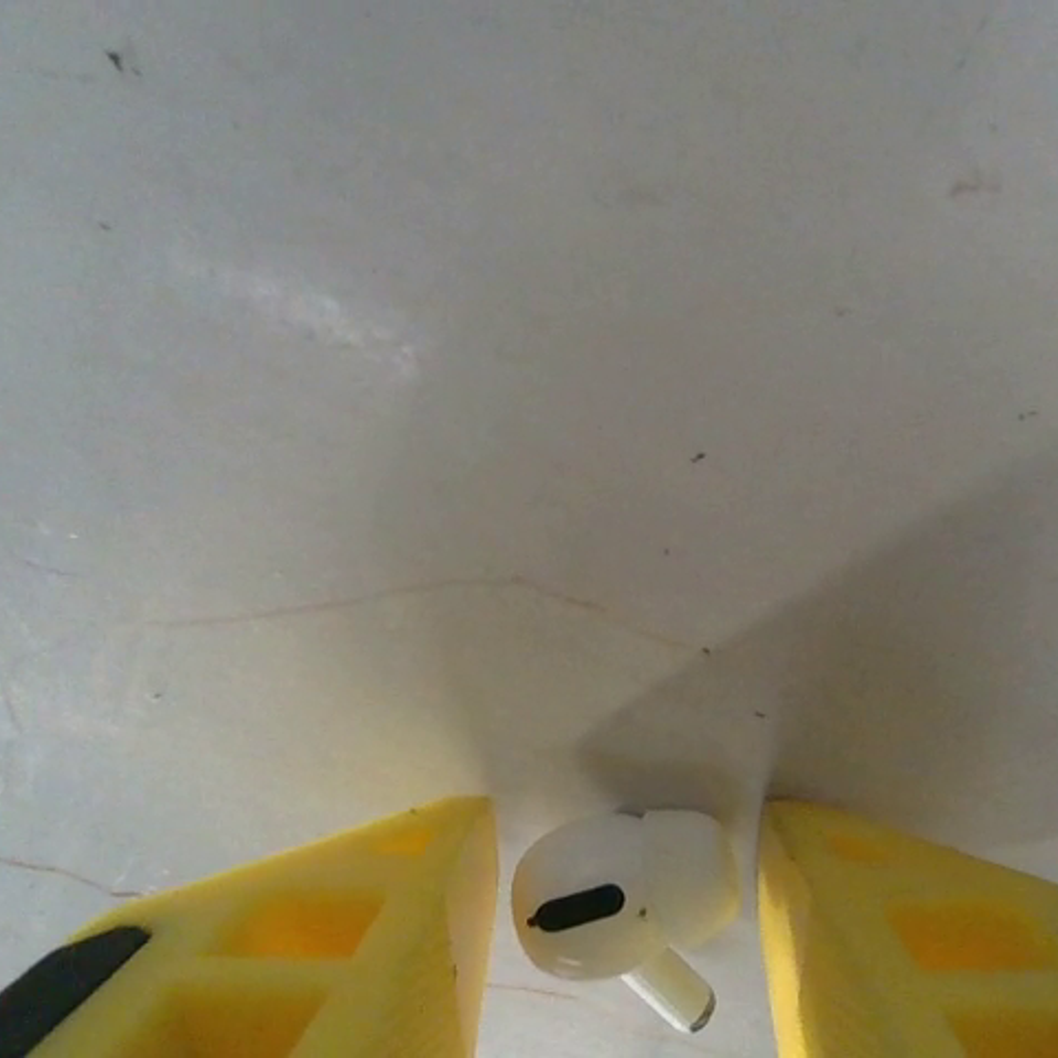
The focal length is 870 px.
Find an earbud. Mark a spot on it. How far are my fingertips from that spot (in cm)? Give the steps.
Where the fingertips would meet: pixel (627, 838), depth ~ 9.4 cm
Earbud: pixel (611, 891), depth ~ 8.4 cm
Ahead = object depth - fingertip depth = 8.4 - 9.4 = -1.0 cm
Right of the fingertips ~ -0.2 cm
Down from the fingertips ~ 0.1 cm
Distance = sqrt(ahead**2 + right**2 + down**2) = sqrt((-1.0)**2 + (-0.2)**2 + 0.1**2) = 1.0 cm
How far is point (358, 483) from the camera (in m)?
0.074
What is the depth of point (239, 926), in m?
0.066
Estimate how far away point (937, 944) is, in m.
0.070
